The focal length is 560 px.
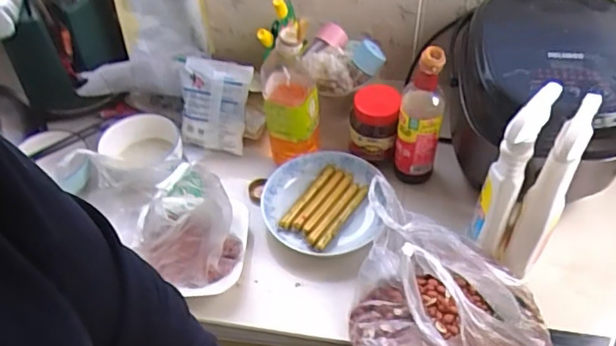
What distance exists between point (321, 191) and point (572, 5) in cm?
44.9

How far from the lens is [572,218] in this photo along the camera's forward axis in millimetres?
827

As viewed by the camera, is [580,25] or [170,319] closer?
[170,319]

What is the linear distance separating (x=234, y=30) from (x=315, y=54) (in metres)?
0.25

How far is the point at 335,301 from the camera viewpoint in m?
0.76

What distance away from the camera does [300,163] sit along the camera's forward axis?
34.68 inches

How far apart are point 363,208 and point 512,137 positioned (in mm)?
279

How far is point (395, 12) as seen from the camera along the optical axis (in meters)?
0.94

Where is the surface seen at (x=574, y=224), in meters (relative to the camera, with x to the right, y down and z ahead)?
(0.392, 0.075, 0.823)

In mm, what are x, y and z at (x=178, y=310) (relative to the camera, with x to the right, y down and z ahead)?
(-90, 95, 388)

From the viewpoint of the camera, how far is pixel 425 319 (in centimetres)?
62.5

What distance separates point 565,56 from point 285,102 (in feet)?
1.24

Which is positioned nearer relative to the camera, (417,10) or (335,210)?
(335,210)

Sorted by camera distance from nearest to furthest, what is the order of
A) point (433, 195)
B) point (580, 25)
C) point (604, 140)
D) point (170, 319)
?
point (170, 319) → point (604, 140) → point (580, 25) → point (433, 195)

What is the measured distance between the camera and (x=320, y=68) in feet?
2.69

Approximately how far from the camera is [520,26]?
0.80 meters

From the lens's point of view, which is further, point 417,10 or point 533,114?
point 417,10

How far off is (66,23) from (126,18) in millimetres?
101

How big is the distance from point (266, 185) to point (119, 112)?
34.8 centimetres

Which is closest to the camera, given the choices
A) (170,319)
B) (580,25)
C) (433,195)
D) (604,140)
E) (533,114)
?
(170,319)

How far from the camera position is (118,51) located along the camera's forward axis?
0.94 metres

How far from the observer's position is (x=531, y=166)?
722 millimetres

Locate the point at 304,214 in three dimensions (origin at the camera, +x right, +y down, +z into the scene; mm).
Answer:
(-5, 61, 820)
